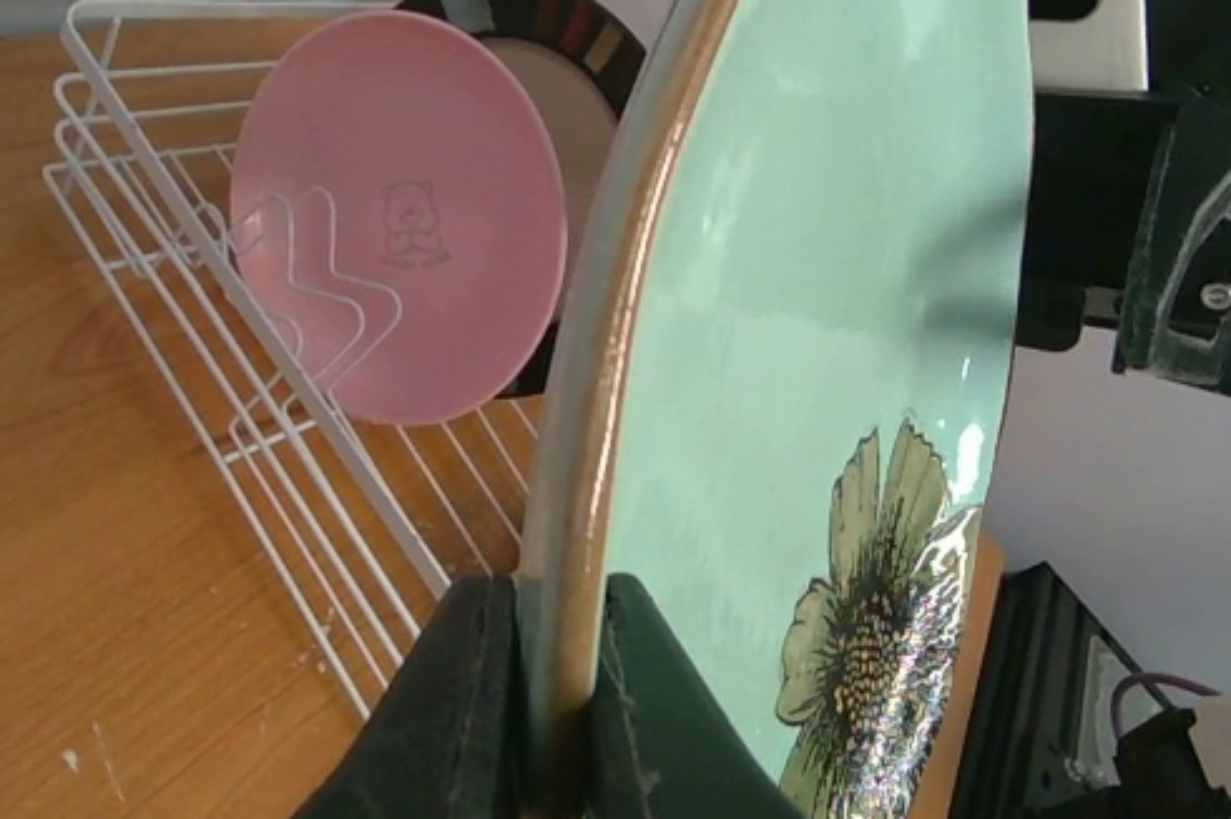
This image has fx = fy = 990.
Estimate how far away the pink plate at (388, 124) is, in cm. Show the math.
Actual size ≈ 19.3 cm
Edge pixels: (287, 56), (518, 369)
Apparent size = √((518 - 287)² + (369 - 56)²) = 389 px
Depth = focal length × actual size / apparent size = 990 × 19.3 / 389 = 49.1 cm
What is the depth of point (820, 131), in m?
0.151
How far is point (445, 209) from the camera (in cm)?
47.6
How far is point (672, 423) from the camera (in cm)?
13.0
